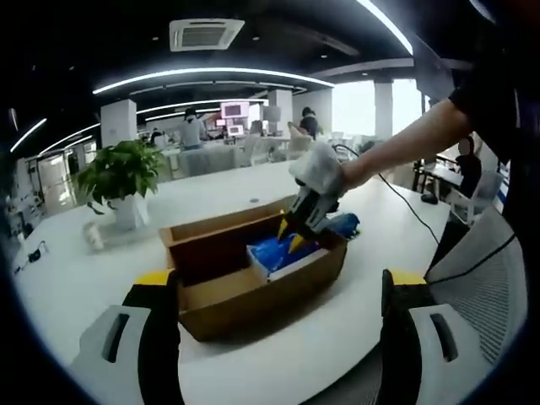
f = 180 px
When the spot at pixel (355, 261) and the spot at pixel (333, 174) are compared by camera distance, the farther is the spot at pixel (355, 261).
The segment joining the spot at pixel (199, 63) and the spot at pixel (355, 261) has a length of 16.4 feet.
From the viewpoint of this photo, the spot at pixel (326, 51) is 11.3 feet away.
The actual distance between the spot at pixel (326, 51) and the spot at pixel (333, 174) is close to 16.6 feet.
Relative to the camera, the spot at pixel (310, 83) is deeper than the spot at pixel (199, 63) by 7.8 feet.
Of the spot at pixel (219, 59) and the spot at pixel (251, 252), the shallower in depth is the spot at pixel (251, 252).
The straight-line distance between the spot at pixel (219, 59) and the spot at pixel (310, 83) is 11.8 feet.
